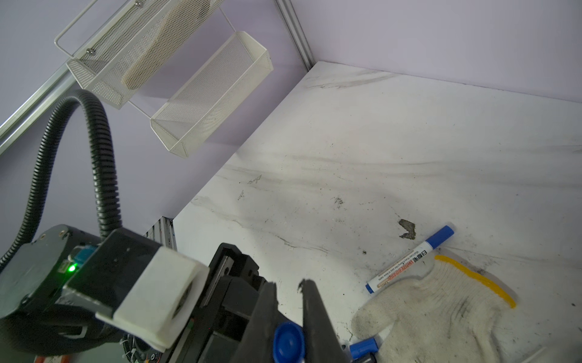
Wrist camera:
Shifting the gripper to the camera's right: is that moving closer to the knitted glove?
yes

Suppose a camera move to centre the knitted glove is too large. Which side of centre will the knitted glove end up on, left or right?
left

